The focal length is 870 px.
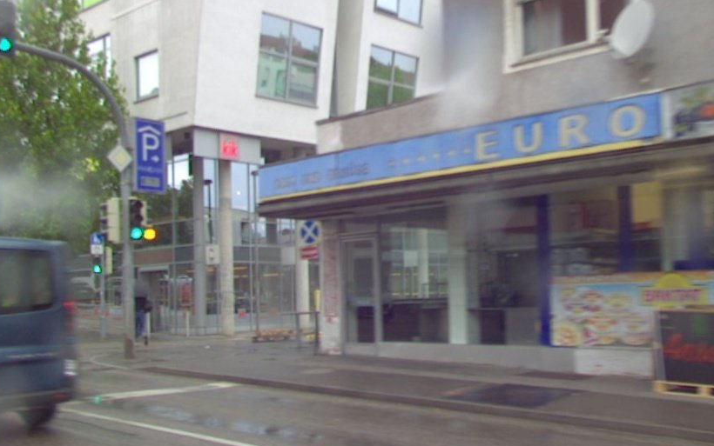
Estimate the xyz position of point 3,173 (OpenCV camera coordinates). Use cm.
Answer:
(-1135, -152, 2812)

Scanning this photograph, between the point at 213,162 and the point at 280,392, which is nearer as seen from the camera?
the point at 280,392

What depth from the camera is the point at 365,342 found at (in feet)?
54.0

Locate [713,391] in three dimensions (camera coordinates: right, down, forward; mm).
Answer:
(4071, 1871, 9786)

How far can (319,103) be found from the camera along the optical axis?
34467mm

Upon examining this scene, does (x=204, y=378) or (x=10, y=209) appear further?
(x=10, y=209)

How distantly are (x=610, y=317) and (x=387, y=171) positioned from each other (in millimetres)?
3848

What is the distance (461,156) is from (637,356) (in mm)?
3568

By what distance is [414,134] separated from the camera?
14.8 meters

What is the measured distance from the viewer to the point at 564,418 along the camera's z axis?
485 inches

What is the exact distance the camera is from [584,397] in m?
12.0

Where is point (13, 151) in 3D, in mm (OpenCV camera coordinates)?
(-10756, -2161, 27528)

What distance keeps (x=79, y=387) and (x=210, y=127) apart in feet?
77.3

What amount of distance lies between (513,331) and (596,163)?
5.96 metres

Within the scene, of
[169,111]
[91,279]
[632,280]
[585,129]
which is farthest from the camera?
[169,111]

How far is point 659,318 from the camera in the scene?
11.4 metres

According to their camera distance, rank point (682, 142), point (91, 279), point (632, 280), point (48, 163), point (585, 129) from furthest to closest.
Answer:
point (48, 163) > point (632, 280) > point (585, 129) > point (682, 142) > point (91, 279)

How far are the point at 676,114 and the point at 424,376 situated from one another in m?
4.98

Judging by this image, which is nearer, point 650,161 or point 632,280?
point 650,161

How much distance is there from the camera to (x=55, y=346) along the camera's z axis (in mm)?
7631

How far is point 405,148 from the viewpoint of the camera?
12.8 meters

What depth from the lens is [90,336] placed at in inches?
314

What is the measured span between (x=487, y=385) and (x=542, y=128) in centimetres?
334
